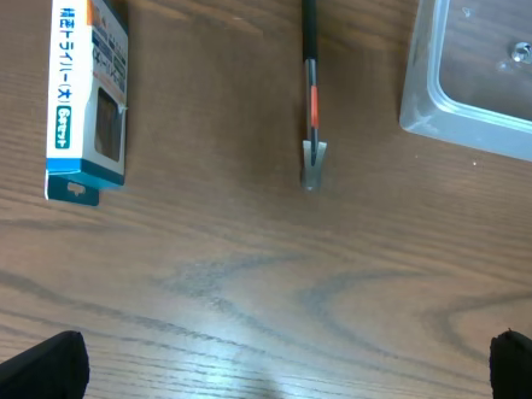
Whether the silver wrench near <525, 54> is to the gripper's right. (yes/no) yes
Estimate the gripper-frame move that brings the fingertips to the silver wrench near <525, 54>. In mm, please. right: 201, up: 45, forward: 312
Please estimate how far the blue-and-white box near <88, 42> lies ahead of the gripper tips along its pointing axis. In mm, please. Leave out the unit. 200
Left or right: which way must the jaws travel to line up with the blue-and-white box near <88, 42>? left
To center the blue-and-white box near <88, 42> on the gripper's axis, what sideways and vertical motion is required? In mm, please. left: 138, up: 60
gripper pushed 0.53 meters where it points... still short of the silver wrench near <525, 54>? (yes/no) no
